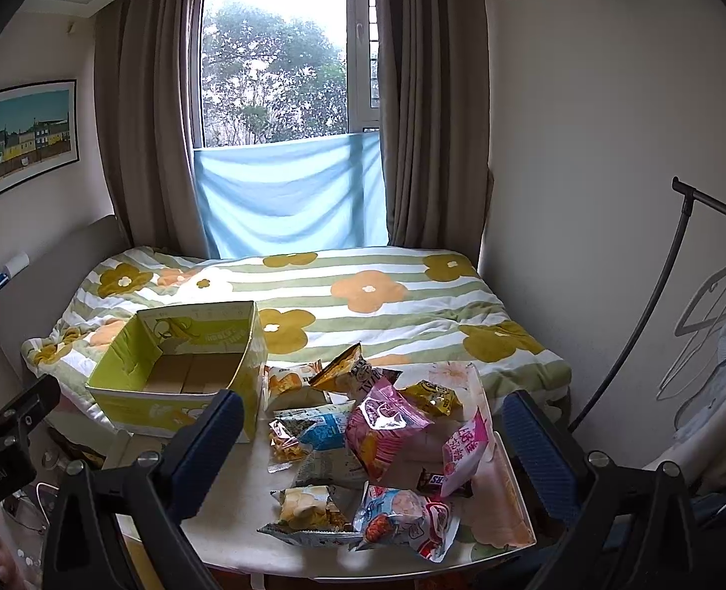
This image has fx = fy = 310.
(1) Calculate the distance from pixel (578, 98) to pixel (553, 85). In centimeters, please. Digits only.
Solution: 14.5
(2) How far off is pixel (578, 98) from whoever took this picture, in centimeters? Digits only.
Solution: 58.0
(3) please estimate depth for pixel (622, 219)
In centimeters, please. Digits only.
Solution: 53.7
